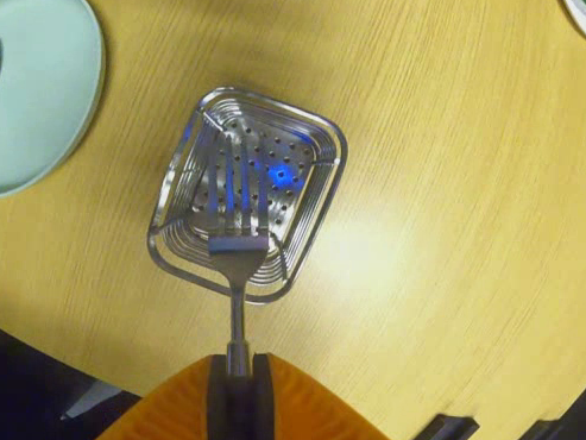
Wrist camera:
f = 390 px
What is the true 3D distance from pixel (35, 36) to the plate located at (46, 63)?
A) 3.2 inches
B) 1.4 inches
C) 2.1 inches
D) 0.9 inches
B) 1.4 inches

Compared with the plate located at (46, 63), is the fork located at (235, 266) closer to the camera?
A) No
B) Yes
B) Yes

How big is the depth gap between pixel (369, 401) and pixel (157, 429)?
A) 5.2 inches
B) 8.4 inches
B) 8.4 inches

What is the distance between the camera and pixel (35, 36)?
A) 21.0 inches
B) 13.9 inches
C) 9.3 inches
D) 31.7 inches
C) 9.3 inches

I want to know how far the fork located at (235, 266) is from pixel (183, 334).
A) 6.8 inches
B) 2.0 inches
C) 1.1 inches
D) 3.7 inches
A) 6.8 inches

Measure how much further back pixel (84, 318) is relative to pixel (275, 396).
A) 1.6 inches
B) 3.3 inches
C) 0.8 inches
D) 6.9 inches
D) 6.9 inches

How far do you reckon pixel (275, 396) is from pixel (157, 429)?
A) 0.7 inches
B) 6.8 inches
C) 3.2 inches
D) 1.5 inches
D) 1.5 inches

